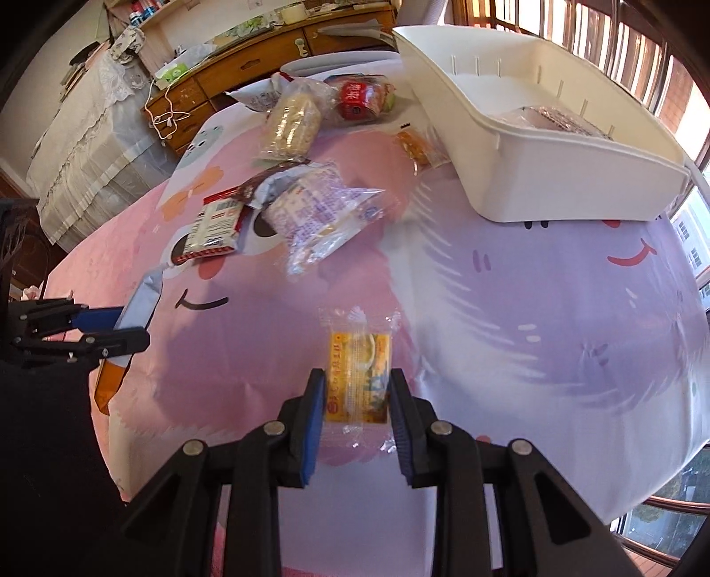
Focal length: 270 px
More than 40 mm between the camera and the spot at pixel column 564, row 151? Yes.
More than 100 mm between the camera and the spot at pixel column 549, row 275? Yes.
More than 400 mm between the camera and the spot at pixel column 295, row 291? No.
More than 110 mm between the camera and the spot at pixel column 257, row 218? Yes.
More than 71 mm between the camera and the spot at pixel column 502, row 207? Yes.
